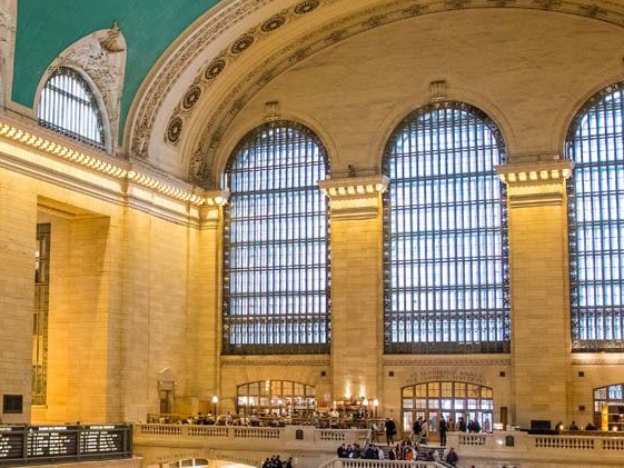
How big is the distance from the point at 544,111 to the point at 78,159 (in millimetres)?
17440

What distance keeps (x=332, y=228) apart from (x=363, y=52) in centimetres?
715

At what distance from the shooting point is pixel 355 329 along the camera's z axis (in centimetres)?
3978

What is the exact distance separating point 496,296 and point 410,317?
3.29 meters

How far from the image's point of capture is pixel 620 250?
37982 millimetres

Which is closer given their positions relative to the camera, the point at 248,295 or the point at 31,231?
the point at 31,231

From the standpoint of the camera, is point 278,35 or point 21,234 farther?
point 278,35

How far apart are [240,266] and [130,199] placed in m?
7.10

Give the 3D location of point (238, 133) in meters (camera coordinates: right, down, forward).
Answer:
(-3.17, -4.26, 42.89)

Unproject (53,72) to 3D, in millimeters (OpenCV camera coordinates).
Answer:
(-8727, -5493, 33250)

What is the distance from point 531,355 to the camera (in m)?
37.7

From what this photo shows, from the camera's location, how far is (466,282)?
130 ft

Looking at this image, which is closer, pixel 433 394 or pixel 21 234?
pixel 21 234

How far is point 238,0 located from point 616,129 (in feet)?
47.6

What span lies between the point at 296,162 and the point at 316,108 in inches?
93.7

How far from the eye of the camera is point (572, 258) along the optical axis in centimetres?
3839

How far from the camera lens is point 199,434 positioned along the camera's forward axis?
33.9 metres

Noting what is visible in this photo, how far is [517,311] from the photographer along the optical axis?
3810 cm

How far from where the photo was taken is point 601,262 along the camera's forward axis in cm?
3808

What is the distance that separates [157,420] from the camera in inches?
1452

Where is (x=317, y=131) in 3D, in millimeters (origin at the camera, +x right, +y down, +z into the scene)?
(154, -4173, 41699)
